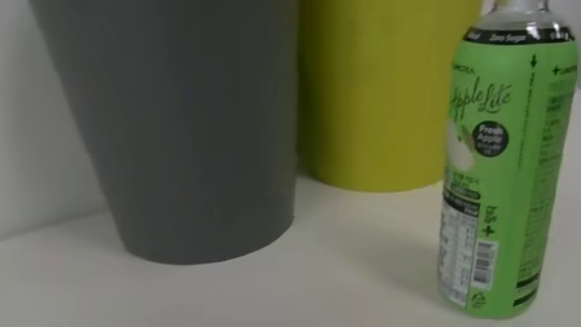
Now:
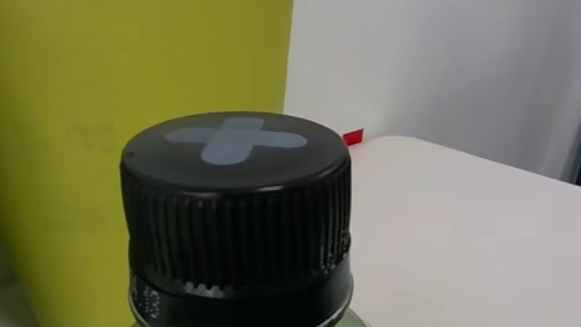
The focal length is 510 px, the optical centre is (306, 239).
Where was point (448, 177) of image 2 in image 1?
out of view
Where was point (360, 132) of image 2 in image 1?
hidden
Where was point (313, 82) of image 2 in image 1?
hidden
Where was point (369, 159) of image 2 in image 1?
hidden
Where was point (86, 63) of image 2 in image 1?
out of view
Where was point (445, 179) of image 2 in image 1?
out of view
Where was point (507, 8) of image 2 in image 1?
out of view
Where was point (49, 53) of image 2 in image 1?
out of view
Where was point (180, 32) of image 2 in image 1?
out of view
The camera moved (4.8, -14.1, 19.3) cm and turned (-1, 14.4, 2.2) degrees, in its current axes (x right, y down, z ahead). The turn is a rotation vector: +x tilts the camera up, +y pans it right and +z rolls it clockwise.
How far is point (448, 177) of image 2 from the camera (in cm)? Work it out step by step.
Same point in image 1: out of view, so can't triangulate
Depth by eye ≈ 58.7 cm
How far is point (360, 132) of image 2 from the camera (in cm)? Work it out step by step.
Same point in image 1: hidden, so can't triangulate
Depth by eye ≈ 63.8 cm
